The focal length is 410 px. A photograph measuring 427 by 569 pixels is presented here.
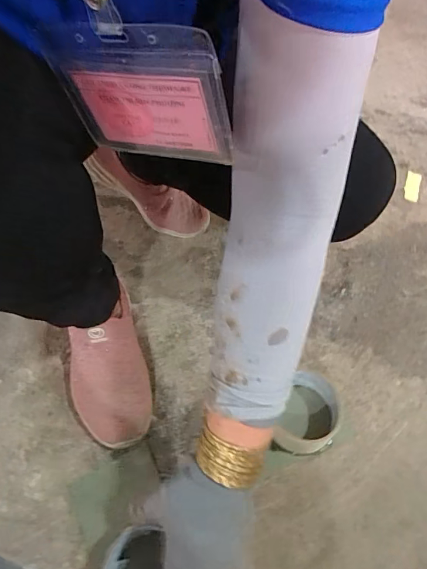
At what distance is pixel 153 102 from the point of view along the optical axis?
222 millimetres

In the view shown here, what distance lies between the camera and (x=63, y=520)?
0.436 metres

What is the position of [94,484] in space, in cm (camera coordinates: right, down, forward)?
(-13.4, 22.4, 45.6)

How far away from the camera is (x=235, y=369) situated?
297 millimetres

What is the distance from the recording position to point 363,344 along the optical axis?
0.547 m

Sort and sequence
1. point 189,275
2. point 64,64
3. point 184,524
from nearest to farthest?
point 64,64 → point 184,524 → point 189,275

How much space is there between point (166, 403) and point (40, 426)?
0.154 meters

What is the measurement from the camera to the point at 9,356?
0.551 metres

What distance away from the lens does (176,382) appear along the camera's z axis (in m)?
0.524

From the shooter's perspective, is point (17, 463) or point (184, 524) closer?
point (184, 524)

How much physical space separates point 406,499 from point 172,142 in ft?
1.450

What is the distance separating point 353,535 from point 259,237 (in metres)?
0.349

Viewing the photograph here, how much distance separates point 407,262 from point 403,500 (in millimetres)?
340

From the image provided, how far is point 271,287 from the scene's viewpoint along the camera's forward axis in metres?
0.279

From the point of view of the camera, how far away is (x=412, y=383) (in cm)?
51.5

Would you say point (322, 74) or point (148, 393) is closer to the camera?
point (322, 74)

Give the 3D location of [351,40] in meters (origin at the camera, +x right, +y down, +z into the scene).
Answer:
(0.073, -0.129, 0.216)

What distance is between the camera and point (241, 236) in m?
0.291

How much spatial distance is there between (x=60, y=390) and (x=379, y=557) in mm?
408

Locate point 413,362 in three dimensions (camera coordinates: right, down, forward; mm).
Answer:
(261, 102, 532)

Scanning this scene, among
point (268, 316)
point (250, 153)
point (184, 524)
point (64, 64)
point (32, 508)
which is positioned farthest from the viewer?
point (32, 508)

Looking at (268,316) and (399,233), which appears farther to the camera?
(399,233)

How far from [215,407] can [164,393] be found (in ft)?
0.724
